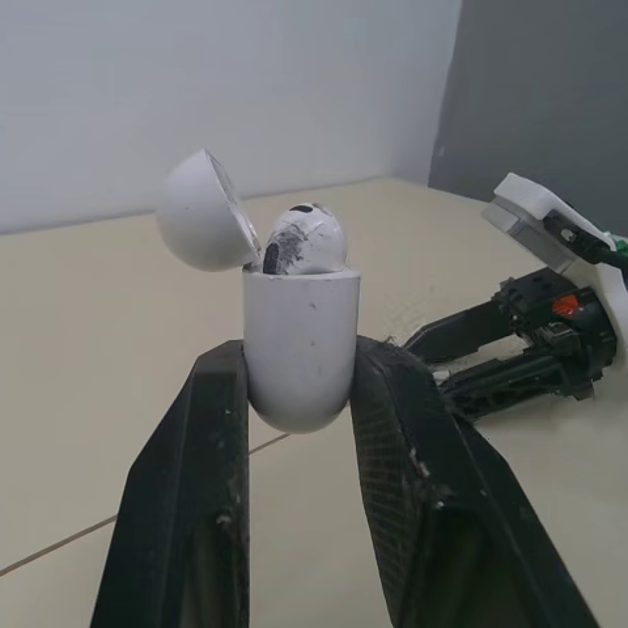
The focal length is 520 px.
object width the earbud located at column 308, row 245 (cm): 1.3
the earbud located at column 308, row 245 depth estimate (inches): 3.3
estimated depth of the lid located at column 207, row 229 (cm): 8.3
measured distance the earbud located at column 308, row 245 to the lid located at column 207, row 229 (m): 0.016
